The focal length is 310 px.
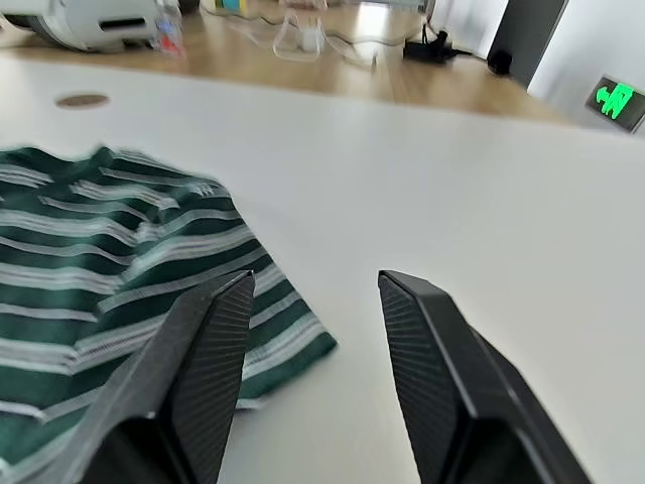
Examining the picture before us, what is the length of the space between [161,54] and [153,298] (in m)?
0.515

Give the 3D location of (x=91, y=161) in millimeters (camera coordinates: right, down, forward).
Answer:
(-156, -66, 207)

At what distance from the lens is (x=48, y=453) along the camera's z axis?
92 mm

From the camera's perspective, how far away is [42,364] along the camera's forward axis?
11.0cm

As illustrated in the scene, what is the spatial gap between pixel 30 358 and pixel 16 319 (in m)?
0.024

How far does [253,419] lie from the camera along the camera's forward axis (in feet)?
0.374

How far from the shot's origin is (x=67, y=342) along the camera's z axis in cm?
11.7

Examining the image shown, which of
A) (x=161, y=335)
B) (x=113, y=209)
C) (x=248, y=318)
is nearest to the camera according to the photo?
(x=161, y=335)

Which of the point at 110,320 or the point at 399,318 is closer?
the point at 399,318

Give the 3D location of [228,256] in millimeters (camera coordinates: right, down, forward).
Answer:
(-49, -2, 162)

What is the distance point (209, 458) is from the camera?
63 mm

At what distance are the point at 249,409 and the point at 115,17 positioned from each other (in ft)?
1.911

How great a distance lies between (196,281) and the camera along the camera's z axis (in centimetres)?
14.6

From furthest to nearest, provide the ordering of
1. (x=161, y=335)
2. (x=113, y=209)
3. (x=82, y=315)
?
(x=113, y=209) > (x=82, y=315) > (x=161, y=335)

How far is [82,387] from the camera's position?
106 mm

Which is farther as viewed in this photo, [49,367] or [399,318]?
[49,367]

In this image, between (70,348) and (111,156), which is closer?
(70,348)

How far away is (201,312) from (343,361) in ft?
0.268

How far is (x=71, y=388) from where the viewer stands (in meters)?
0.105

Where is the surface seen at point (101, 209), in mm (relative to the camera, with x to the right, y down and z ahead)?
(-129, -30, 180)

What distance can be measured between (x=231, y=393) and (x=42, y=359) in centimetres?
8.8

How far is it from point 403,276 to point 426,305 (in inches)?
0.90

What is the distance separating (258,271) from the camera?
16.2cm
